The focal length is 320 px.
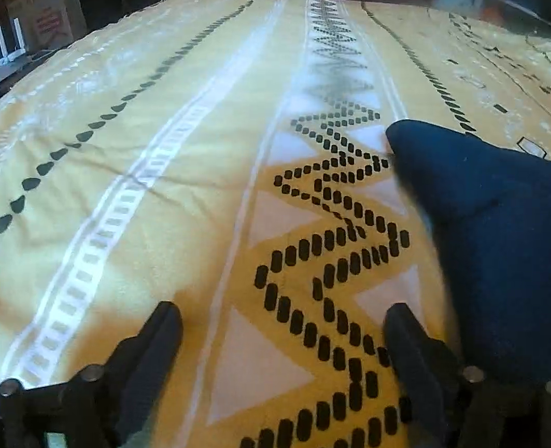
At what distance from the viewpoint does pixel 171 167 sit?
0.176 metres

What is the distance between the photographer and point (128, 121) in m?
0.221

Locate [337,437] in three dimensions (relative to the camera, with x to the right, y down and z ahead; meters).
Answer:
(0.019, 0.065, 0.080)

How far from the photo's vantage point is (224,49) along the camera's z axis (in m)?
0.354

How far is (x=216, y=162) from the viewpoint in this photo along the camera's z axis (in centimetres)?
17.9

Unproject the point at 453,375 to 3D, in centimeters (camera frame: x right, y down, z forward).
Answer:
(4.7, 4.0, 6.8)

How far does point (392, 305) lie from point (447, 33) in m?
0.888

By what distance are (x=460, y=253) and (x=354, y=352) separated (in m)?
0.063

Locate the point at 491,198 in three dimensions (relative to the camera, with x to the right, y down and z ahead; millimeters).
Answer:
(102, -13, 126)

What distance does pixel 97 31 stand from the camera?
0.505 metres

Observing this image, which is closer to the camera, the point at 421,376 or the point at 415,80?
the point at 421,376

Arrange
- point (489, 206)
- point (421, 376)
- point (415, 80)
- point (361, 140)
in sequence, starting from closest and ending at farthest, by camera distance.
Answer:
point (421, 376) → point (489, 206) → point (361, 140) → point (415, 80)

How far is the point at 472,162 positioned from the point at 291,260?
0.113 metres

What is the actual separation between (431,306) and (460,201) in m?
0.053

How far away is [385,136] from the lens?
0.212 m

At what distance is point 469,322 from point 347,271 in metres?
0.054

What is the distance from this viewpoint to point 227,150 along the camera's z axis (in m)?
0.189

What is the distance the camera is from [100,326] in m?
0.100

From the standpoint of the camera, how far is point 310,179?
168 mm

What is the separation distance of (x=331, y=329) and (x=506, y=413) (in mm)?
67

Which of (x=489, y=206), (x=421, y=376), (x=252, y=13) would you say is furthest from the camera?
(x=252, y=13)

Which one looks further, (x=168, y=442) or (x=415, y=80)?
(x=415, y=80)

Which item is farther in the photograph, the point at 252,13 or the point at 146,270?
the point at 252,13
